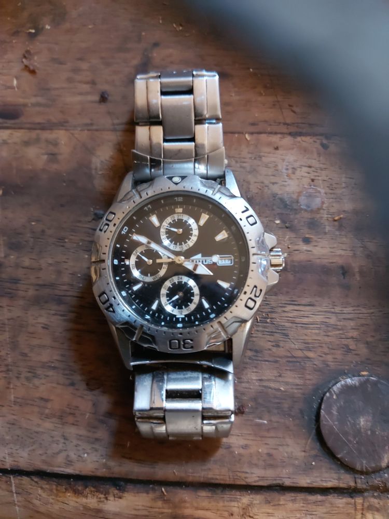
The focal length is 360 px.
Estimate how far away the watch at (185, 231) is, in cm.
9.8
